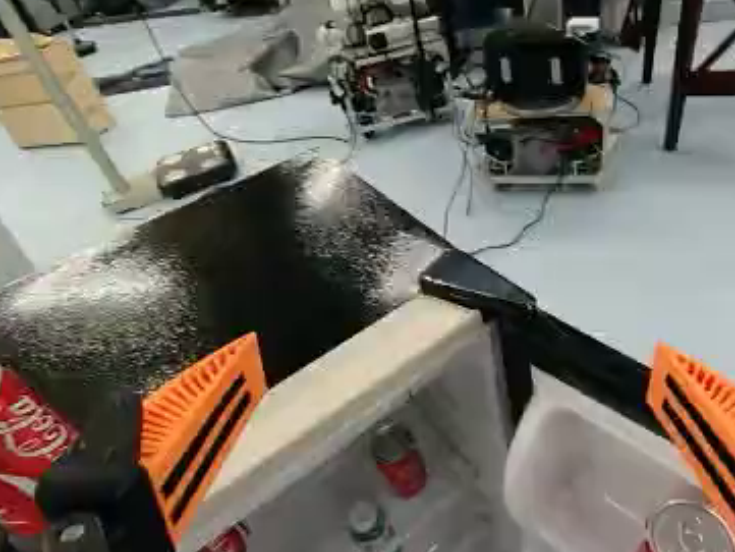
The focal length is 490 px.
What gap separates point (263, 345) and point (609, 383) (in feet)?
0.863

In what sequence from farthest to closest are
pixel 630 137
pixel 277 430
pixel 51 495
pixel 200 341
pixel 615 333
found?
1. pixel 630 137
2. pixel 615 333
3. pixel 200 341
4. pixel 277 430
5. pixel 51 495

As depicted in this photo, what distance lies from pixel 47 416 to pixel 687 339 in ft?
4.314

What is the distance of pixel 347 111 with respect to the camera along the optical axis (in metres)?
2.379

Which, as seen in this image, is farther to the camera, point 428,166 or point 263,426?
point 428,166

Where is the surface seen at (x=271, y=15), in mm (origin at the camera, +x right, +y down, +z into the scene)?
(-914, -2532, 4796)

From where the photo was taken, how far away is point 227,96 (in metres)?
3.365

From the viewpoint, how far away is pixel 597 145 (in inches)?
61.79

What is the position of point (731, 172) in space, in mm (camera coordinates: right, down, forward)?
(1358, -386, 1581)

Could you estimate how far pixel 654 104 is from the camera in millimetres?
2075

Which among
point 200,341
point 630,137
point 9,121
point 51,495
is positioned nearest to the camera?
point 51,495

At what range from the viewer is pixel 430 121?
2499 millimetres

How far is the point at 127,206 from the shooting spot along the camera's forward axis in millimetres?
2559

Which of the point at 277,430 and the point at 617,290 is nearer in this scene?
the point at 277,430

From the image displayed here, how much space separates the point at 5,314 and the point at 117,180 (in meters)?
2.199

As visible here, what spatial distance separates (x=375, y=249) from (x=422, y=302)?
0.089m

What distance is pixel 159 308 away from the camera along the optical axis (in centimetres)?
48.6

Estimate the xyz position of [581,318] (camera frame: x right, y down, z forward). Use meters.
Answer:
(0.609, 0.125, 1.315)

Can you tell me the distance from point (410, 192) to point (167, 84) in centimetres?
288.6

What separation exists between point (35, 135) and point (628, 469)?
3987 mm

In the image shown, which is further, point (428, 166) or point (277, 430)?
point (428, 166)

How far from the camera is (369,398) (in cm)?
35.4

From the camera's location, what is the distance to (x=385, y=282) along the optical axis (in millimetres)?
423
